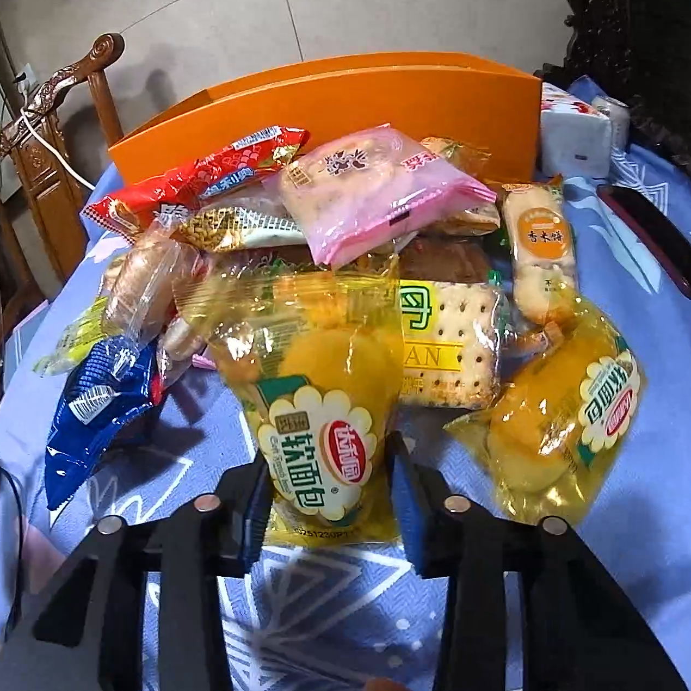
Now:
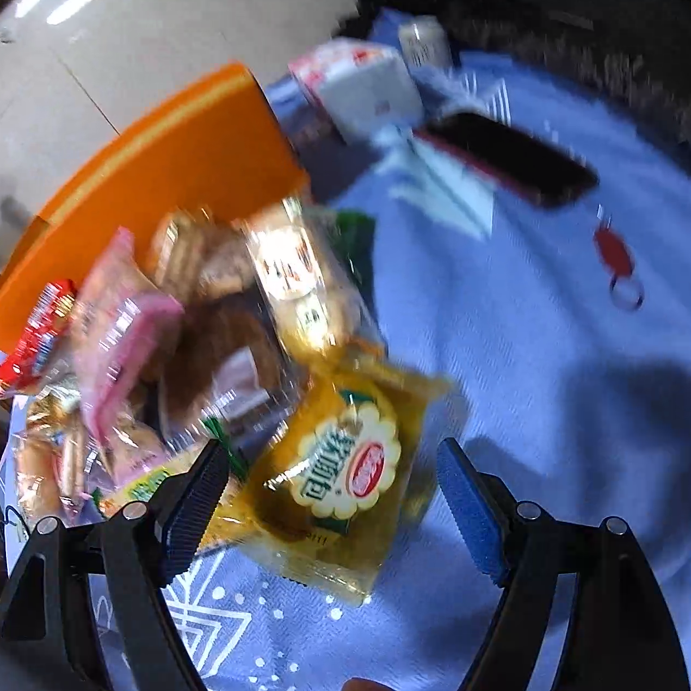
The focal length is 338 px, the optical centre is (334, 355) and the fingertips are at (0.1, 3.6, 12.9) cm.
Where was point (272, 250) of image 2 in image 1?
[531, 216]
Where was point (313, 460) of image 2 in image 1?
[601, 383]
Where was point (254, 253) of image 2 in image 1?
[512, 209]
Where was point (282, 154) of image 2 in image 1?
[528, 150]
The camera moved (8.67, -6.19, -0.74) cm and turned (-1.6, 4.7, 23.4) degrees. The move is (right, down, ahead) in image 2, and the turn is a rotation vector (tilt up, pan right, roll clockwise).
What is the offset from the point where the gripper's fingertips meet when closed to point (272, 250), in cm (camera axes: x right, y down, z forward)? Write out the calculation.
Match in image 1: (531, 216)
Lens distortion: too large to triangulate
Estimated depth ≈ 16.1 cm
Right of the camera ≈ -3.1 cm
Down from the camera ≈ -5.2 cm
Offset = (right, down, depth) − fingertips = (-3.1, -5.2, 16.1) − (0.1, 3.6, 12.9) = (-3.2, -8.8, 3.2) cm
Is that point where the fingertips would close? no
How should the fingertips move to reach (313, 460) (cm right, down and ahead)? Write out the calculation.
Match in image 1: (601, 383)
Lens distortion: too large to triangulate
Estimated depth ≈ 10.3 cm
Right of the camera = (x − centre x) × depth / focal length = (313 − 334) × 10.3 / 338 = -0.6 cm
Down from the camera = (y − centre y) × depth / focal length = (460 − 355) × 10.3 / 338 = 3.2 cm
Offset = (right, down, depth) − fingertips = (-0.6, 3.2, 10.3) − (0.1, 3.6, 12.9) = (-0.7, -0.4, -2.6) cm
Is that point where the fingertips would close? yes
